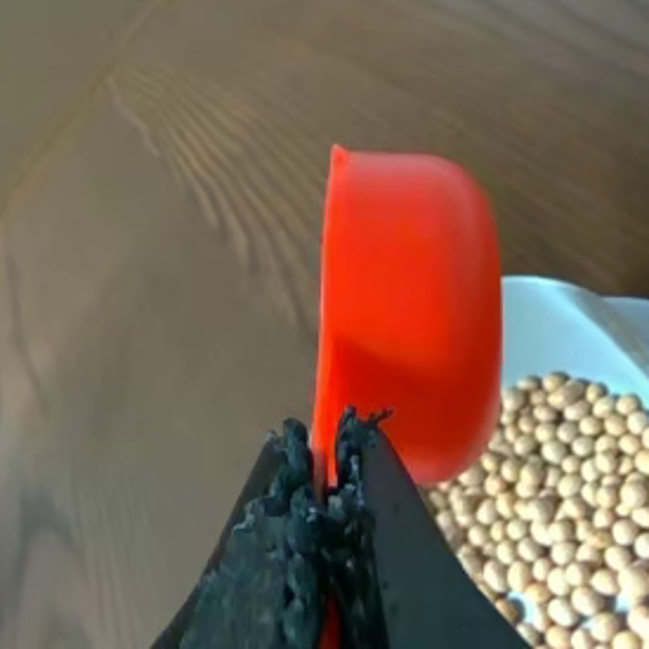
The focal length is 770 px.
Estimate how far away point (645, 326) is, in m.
0.232
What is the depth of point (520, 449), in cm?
22.7
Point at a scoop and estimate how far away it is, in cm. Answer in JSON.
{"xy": [409, 345], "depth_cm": 10.9}
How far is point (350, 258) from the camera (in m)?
0.114
